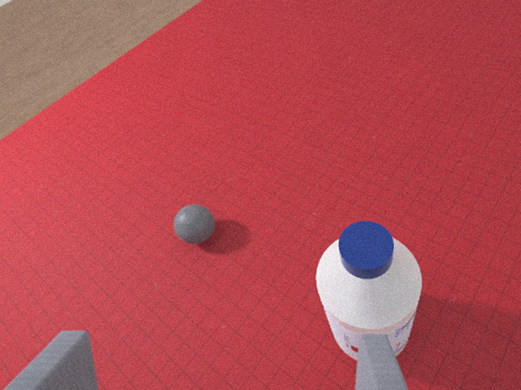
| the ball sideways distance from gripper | 3 inches to the left |
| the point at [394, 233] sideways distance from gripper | 5 inches to the right |
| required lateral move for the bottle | right |
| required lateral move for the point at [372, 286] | right |
